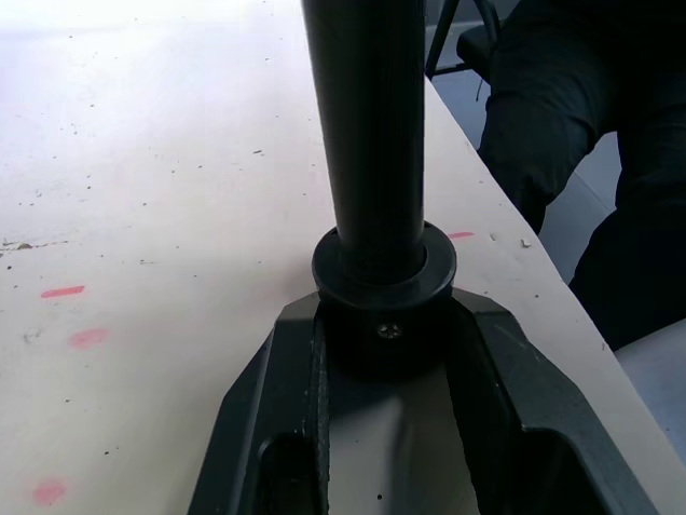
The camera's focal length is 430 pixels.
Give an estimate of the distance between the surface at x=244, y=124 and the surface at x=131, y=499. 0.134 metres
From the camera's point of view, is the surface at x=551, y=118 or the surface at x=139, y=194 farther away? The surface at x=551, y=118
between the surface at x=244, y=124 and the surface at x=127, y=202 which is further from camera The surface at x=244, y=124
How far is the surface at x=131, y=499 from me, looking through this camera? 0.078 metres
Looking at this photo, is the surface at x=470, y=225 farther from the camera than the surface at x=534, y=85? No
